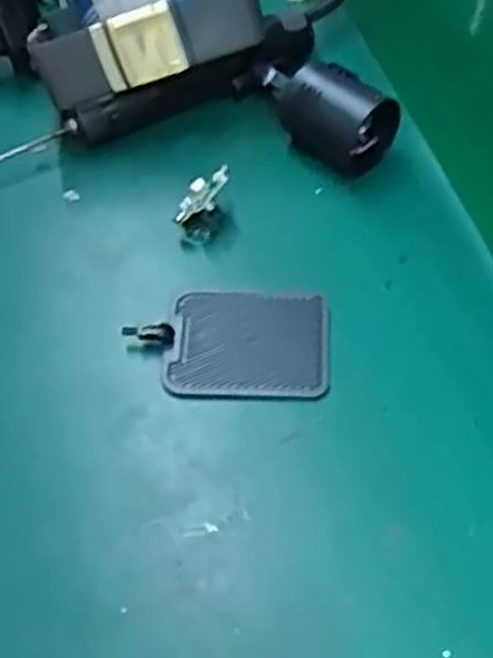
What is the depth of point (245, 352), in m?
0.479
